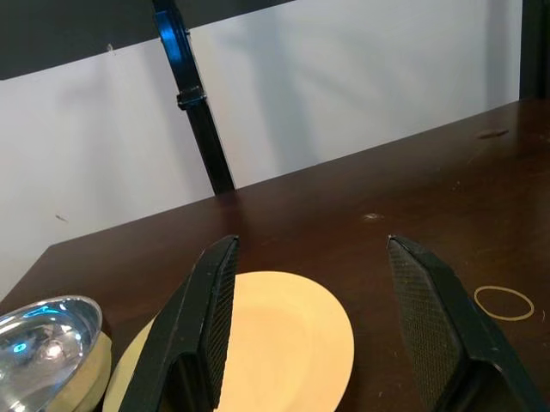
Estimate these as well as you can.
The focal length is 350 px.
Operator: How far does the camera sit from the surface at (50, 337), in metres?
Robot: 0.291 m
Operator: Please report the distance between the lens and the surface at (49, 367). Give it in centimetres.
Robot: 27.1 cm
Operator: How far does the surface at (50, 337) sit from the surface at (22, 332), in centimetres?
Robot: 3.2 cm
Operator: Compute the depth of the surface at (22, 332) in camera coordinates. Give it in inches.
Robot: 11.8 in
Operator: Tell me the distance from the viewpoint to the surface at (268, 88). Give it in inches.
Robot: 36.6 in
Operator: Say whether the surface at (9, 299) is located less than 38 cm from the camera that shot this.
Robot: No
